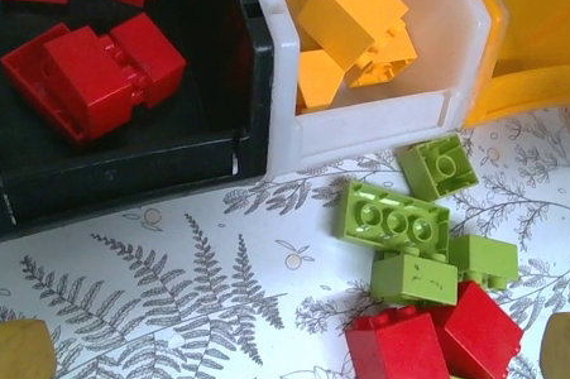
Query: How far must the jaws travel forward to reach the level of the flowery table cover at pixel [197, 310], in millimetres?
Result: In the pointing direction, the distance still to close between the jaws and the flowery table cover at pixel [197, 310] is 104 mm.
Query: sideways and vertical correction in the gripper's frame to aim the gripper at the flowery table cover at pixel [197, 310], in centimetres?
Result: Aligning the claw with the flowery table cover at pixel [197, 310] in the gripper's frame takes 4.4 cm left and 9.0 cm down.
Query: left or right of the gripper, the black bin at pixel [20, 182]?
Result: With respect to the fingers, the black bin at pixel [20, 182] is located on the left.
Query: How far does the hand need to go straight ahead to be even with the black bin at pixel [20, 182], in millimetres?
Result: Looking down the gripper's axis, the fingertips are behind the black bin at pixel [20, 182] by 86 mm.
